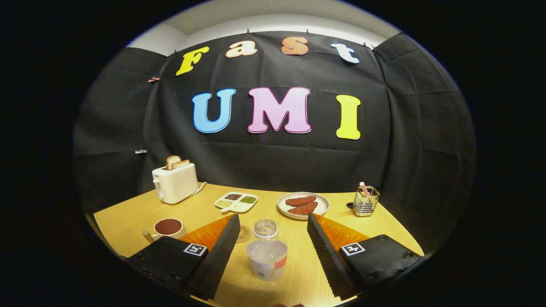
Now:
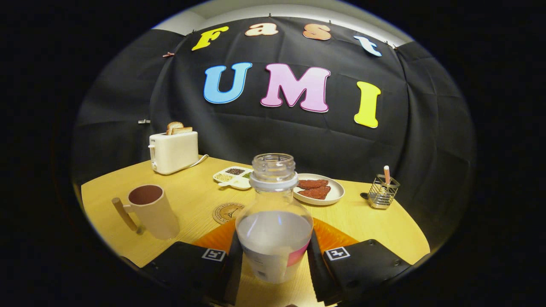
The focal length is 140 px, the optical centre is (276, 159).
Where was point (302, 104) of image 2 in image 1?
[286, 127]
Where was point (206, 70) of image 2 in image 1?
[193, 99]
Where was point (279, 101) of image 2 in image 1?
[264, 127]
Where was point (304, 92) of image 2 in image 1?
[287, 115]
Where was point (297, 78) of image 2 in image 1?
[279, 101]
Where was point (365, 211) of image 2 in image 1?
[350, 220]
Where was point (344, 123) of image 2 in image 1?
[327, 139]
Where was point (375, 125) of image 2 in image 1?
[357, 136]
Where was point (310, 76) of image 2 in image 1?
[291, 98]
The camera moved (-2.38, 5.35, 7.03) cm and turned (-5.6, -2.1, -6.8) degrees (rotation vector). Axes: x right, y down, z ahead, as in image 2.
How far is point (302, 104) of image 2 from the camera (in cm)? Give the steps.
Same point in image 1: (286, 127)
Lens distortion: too large to triangulate
Depth by eye: about 63.3 cm
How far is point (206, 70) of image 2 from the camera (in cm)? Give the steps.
Same point in image 1: (193, 99)
Lens distortion: too large to triangulate
Depth by eye: about 63.3 cm
